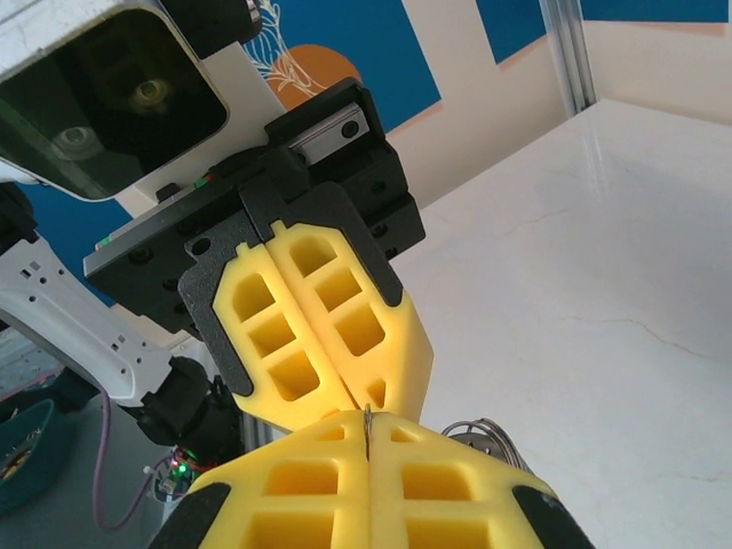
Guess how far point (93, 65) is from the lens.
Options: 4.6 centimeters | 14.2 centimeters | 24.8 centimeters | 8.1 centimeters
8.1 centimeters
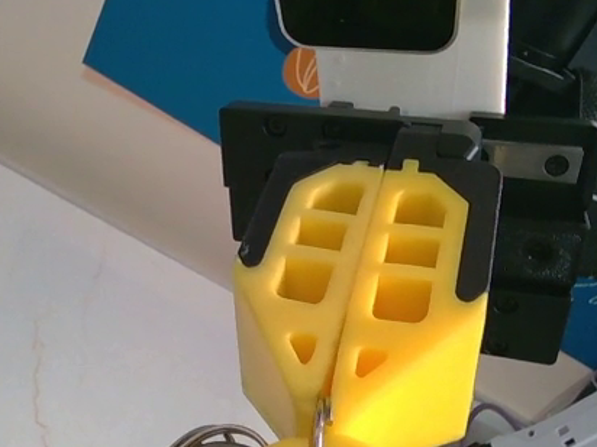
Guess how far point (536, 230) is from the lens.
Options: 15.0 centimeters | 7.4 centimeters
15.0 centimeters
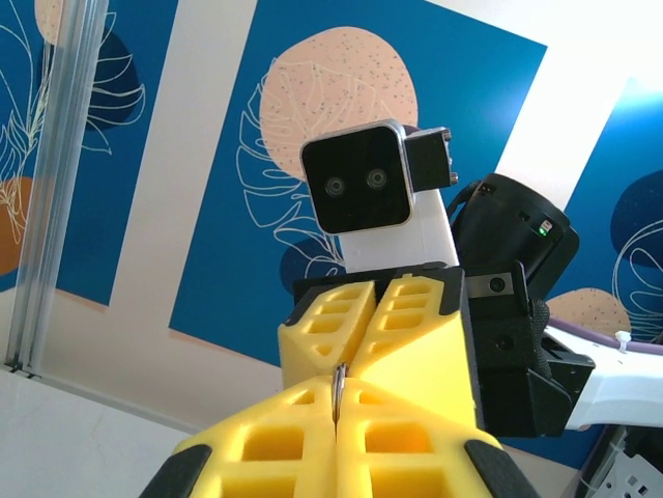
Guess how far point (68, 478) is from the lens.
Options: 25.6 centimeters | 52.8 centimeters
52.8 centimeters
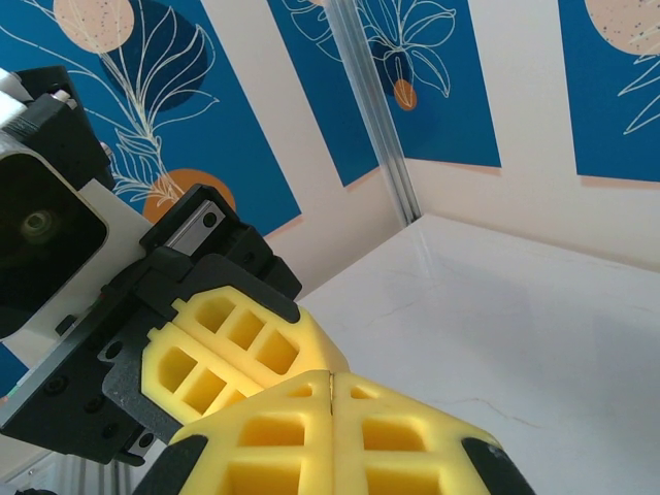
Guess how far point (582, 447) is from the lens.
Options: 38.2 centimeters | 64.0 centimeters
38.2 centimeters
